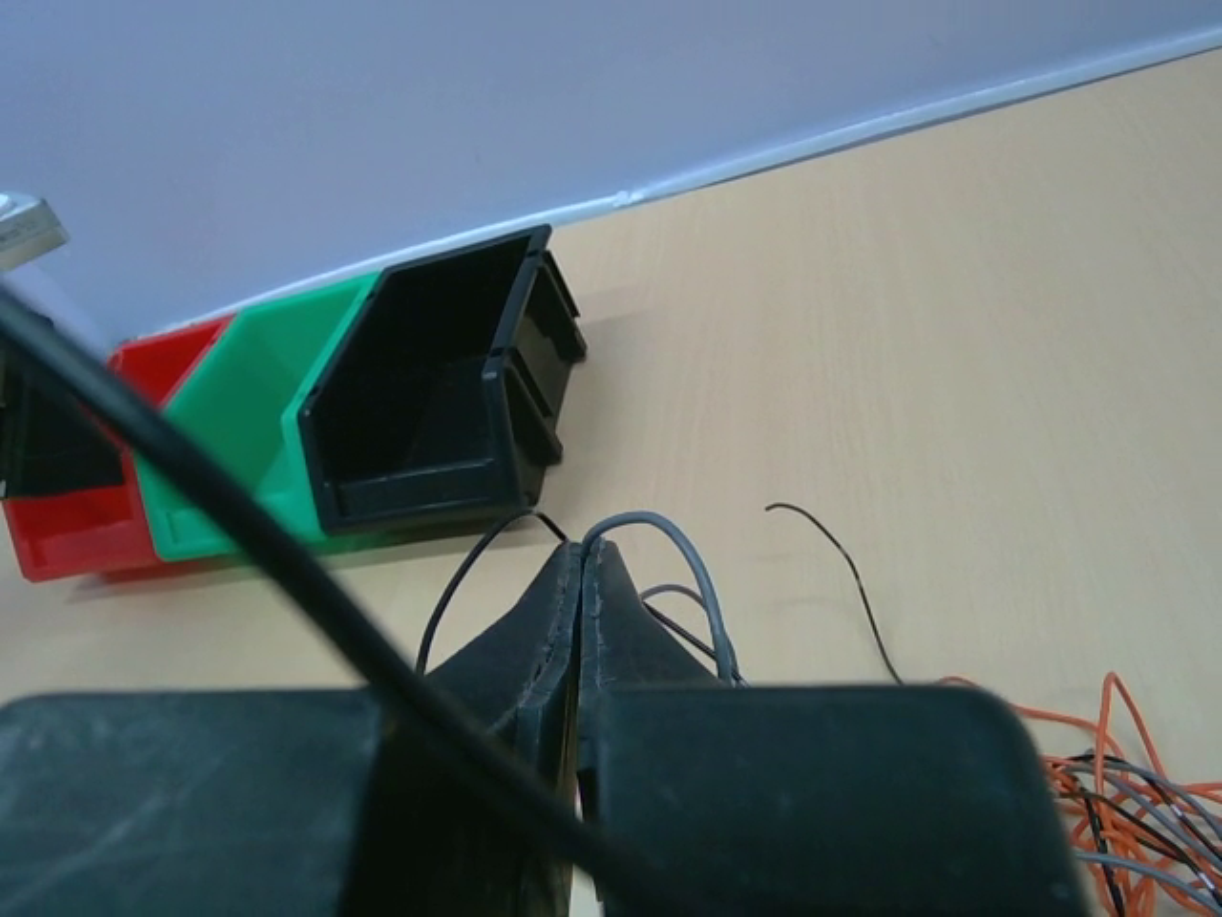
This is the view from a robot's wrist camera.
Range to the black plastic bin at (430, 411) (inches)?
19.2

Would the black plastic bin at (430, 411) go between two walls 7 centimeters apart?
no

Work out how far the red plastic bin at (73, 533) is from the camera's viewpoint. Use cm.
46.1

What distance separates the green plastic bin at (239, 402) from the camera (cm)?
49.8

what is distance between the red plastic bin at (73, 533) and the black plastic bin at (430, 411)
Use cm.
23.1

